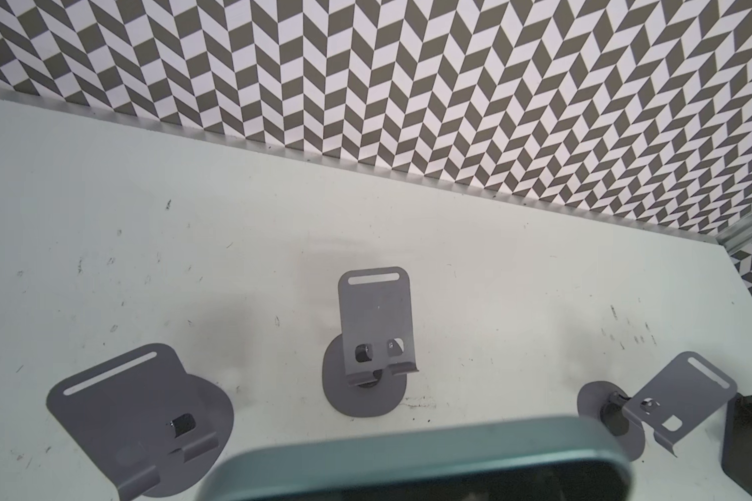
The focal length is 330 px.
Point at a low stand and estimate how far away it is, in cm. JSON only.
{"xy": [371, 356], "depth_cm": 27.5}
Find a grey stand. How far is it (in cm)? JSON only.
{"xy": [148, 418], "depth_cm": 20.9}
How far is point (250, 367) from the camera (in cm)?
30.8
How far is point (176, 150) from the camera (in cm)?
40.1
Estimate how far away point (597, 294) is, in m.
0.474
